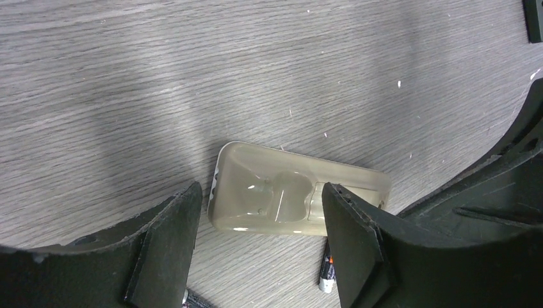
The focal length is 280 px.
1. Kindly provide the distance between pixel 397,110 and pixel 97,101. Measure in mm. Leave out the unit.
204
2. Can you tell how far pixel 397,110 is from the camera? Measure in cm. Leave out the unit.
22.0
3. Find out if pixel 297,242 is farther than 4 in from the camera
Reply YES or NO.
YES.
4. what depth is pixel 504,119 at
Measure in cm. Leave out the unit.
30.4
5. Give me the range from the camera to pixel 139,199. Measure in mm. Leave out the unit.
139
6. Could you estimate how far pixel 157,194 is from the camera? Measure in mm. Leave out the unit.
143
